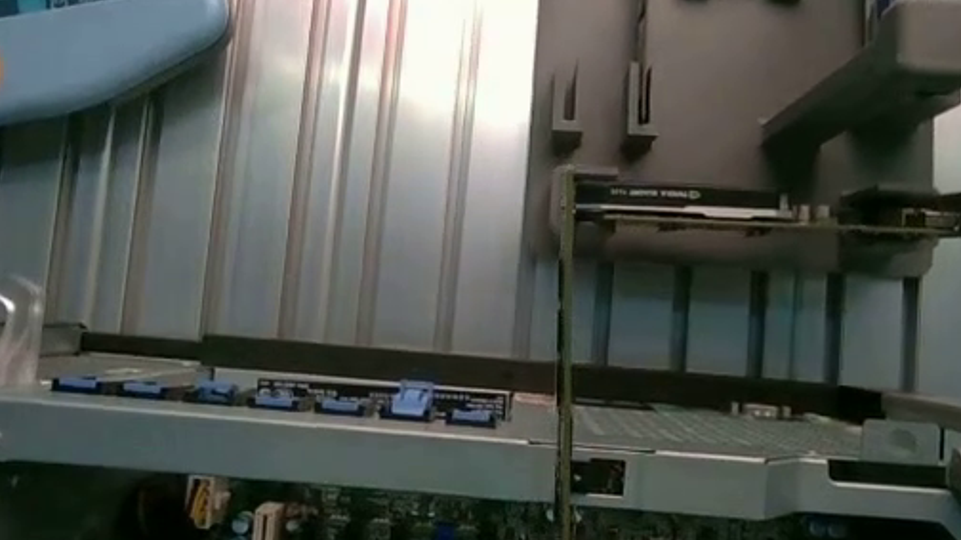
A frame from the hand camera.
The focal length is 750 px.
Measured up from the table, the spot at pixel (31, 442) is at 16.5 centimeters.
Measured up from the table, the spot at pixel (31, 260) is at 0.0 centimeters.
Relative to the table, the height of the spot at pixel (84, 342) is 0.0 centimeters.
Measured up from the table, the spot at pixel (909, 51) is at 14.5 centimeters.
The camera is 38.0 centimeters above the table.
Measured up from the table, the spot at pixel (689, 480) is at 16.7 centimeters.
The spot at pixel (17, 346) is 13.6 centimeters above the table.
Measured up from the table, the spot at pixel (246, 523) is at 2.2 centimeters.
